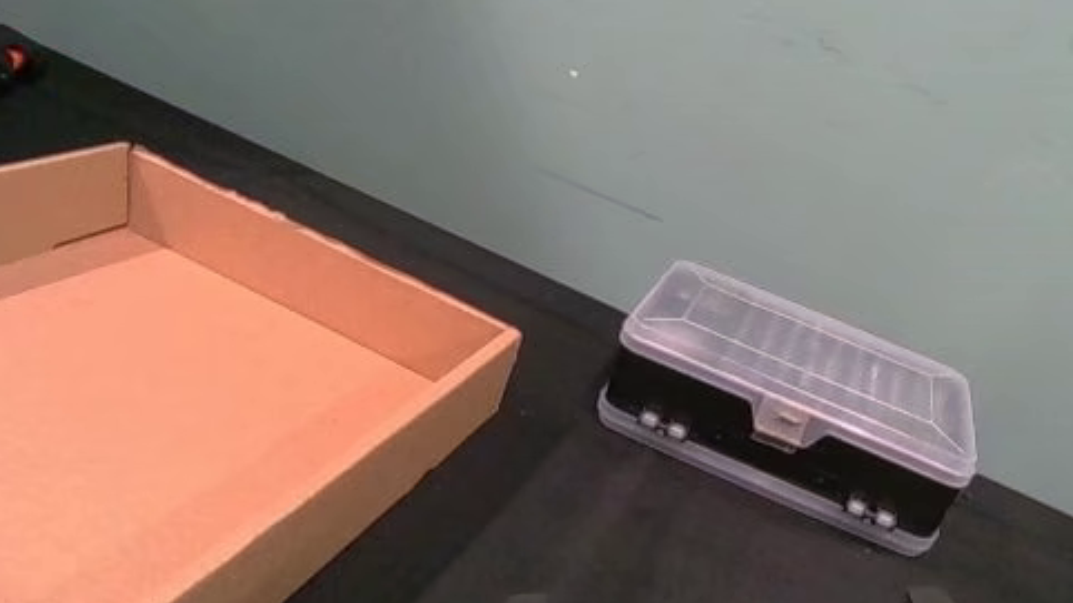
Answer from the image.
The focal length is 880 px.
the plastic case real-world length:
15 centimetres
